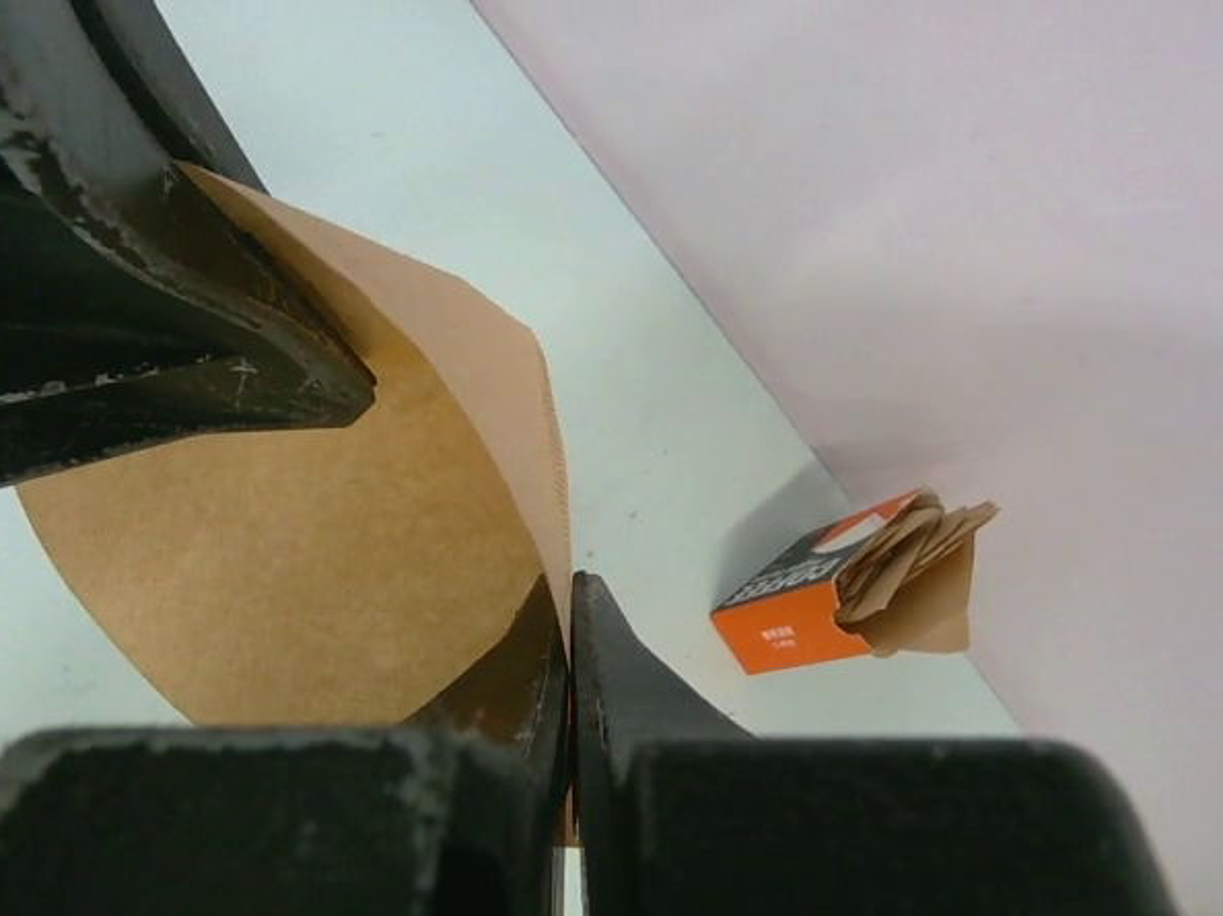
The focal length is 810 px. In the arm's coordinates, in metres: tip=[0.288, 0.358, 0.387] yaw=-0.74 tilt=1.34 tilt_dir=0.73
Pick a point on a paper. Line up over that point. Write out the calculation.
Paper: at (318, 575)
Going straight down, the gripper lands at: (316, 776)
Error right in the picture ≈ -0.041 m
Error up in the picture ≈ 0.010 m
Picture right, in the arm's axes = (cos(yaw), sin(yaw)) = (cos(-0.74), sin(-0.74)) = (0.738, -0.674)
Picture up, in the arm's axes = (-sin(yaw), cos(yaw)) = (0.674, 0.738)
Move = error right × picture right + error up × picture up = -0.041 × (0.738, -0.674) + 0.010 × (0.674, 0.738) = (-0.024, 0.035) m
New position = tip + move = (0.288, 0.358) + (-0.024, 0.035) = (0.264, 0.393) m
Length of the move = √((-0.024)² + 0.035²) = 0.042 m
Lined up before the move (within 0.02 m)? 0.042 ≥ 0.02, so no
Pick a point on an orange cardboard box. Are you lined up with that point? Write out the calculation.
Orange cardboard box: at (878, 581)
Going straight down, the gripper lands at: (316, 776)
Error right in the picture ≈ 0.315 m
Error up in the picture ≈ 0.119 m
Picture right, in the arm's axes = (cos(yaw), sin(yaw)) = (cos(-0.74), sin(-0.74)) = (0.738, -0.674)
Picture up, in the arm's axes = (-sin(yaw), cos(yaw)) = (0.674, 0.738)
Move = error right × picture right + error up × picture up = 0.315 × (0.738, -0.674) + 0.119 × (0.674, 0.738) = (0.313, -0.124) m
New position = tip + move = (0.288, 0.358) + (0.313, -0.124) = (0.601, 0.234) m
Length of the move = √(0.313² + (-0.124)²) = 0.337 m
Lined up (within 0.02 m)? 0.337 ≥ 0.02, so no
